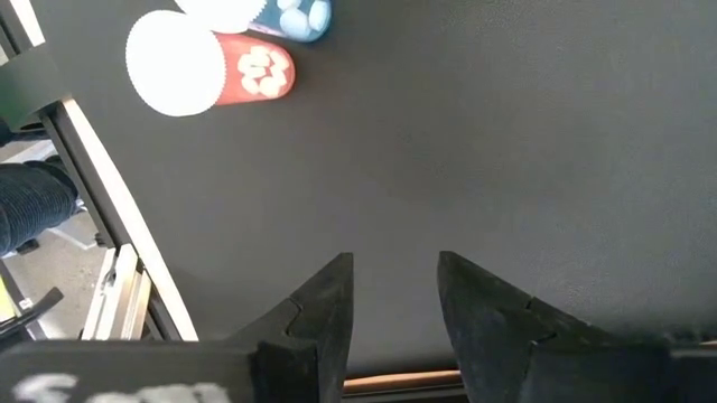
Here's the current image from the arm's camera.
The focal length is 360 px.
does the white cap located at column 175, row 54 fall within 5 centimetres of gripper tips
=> No
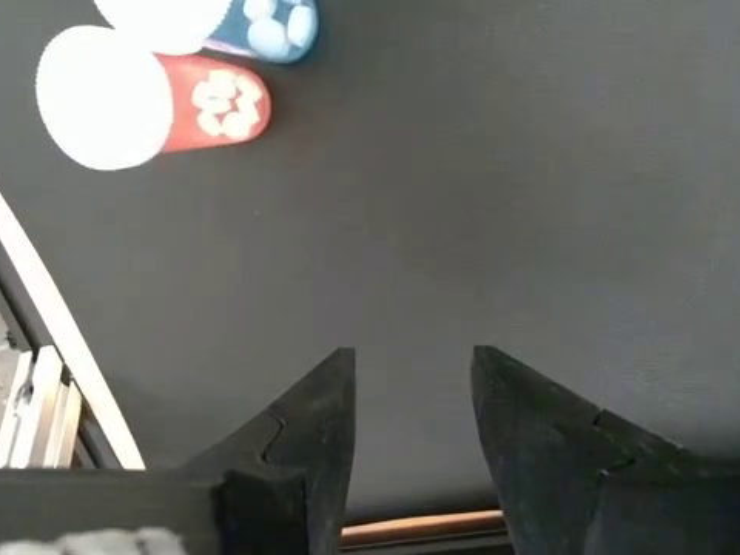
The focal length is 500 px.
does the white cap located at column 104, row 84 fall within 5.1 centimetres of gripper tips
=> No
